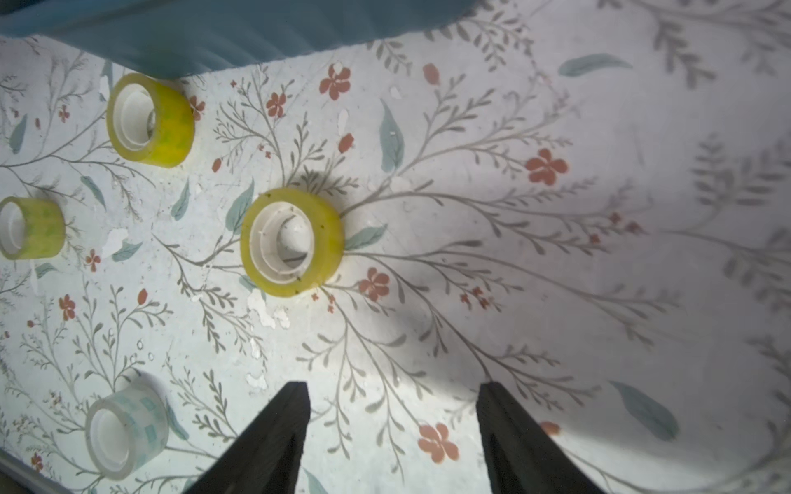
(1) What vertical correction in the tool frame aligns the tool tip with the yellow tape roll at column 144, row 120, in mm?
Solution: Move the gripper 74 millimetres up.
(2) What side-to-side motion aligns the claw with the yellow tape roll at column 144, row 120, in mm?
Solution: Should be 156 millimetres to the left.
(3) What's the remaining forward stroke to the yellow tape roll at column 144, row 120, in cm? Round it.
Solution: Estimated 12 centimetres.
